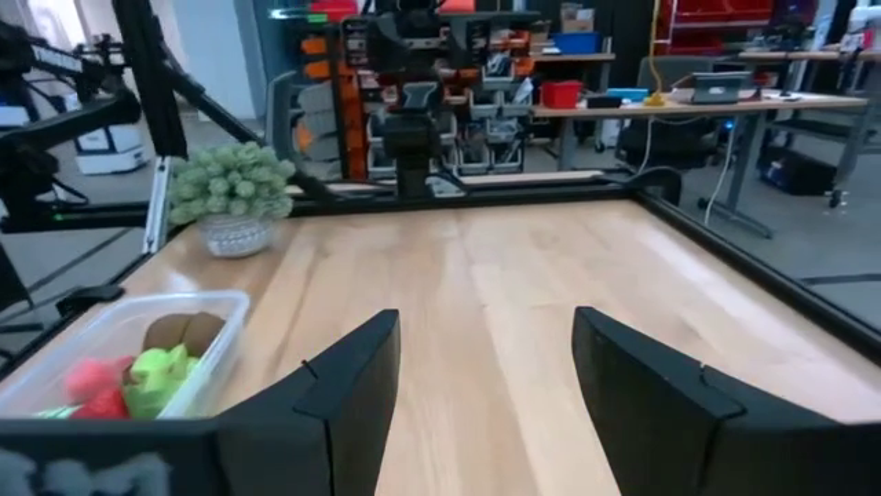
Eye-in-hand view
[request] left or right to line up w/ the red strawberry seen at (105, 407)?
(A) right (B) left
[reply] B
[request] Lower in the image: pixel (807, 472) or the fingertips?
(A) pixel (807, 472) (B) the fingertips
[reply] A
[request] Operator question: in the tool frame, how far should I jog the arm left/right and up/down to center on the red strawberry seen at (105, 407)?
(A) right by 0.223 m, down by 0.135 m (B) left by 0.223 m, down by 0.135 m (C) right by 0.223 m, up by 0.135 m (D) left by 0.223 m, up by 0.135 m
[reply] B
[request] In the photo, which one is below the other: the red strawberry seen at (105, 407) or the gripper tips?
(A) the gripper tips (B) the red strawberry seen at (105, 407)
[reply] B
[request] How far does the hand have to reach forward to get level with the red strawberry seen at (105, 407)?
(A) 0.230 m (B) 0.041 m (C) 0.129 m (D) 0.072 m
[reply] C
